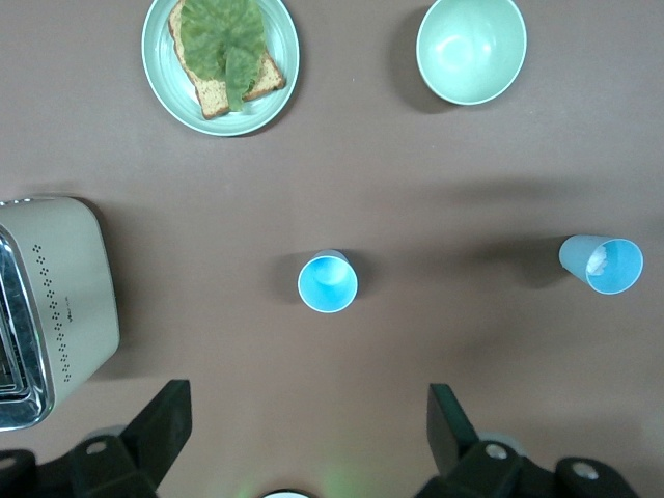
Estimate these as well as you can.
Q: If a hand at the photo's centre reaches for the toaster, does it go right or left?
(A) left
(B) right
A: A
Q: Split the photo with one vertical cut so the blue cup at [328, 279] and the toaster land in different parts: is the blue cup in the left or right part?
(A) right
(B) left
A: A
